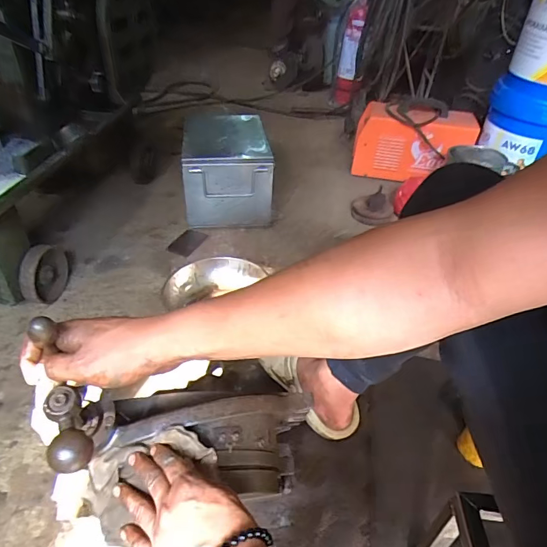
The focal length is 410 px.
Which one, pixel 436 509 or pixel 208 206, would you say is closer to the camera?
pixel 436 509

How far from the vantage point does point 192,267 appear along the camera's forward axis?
1023 mm

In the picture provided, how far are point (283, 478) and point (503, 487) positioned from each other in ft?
1.024

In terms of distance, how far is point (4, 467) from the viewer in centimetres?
66.6

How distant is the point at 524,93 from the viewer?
123.1 cm

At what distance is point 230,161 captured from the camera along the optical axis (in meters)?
1.149

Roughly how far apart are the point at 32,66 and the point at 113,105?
1.053 feet

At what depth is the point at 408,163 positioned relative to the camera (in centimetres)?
150.8

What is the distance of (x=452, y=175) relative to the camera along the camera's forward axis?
0.459 meters

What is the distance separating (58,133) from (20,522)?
88.0cm

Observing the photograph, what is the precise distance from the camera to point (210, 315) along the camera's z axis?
0.318 m

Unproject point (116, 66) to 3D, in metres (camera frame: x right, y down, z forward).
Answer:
(-0.504, -0.663, 1.308)

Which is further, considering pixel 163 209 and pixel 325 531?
pixel 163 209

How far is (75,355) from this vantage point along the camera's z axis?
1.058ft

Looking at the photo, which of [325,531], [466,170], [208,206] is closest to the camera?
[466,170]

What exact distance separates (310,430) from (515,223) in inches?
23.19

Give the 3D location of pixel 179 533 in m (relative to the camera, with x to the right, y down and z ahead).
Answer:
(-0.077, 0.212, 0.333)

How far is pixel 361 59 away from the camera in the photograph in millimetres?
1539

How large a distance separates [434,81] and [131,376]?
1.878 m

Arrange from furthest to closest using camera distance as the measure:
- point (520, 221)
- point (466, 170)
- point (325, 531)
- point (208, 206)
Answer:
1. point (208, 206)
2. point (325, 531)
3. point (466, 170)
4. point (520, 221)

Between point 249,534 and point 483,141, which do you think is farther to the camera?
point 483,141

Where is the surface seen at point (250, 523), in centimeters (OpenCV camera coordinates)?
(-1.9, 20.8, 34.0)

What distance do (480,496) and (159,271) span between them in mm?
887
